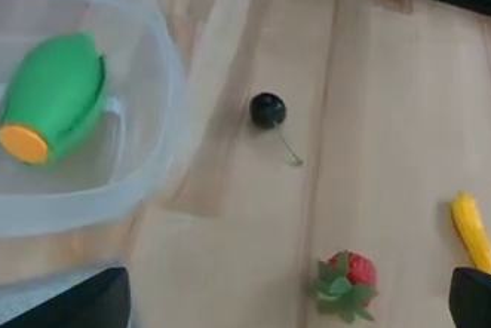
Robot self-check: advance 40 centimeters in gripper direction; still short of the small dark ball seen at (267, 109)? no
